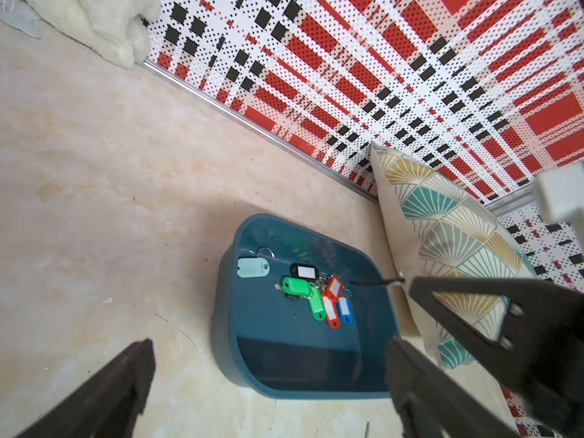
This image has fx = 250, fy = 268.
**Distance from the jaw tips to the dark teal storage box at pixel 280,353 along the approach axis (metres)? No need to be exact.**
Approximately 0.13 m.

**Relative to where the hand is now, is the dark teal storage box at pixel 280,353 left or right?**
Right.

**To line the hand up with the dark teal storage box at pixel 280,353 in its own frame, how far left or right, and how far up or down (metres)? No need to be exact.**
0.01 m to the right; 0.18 m down.

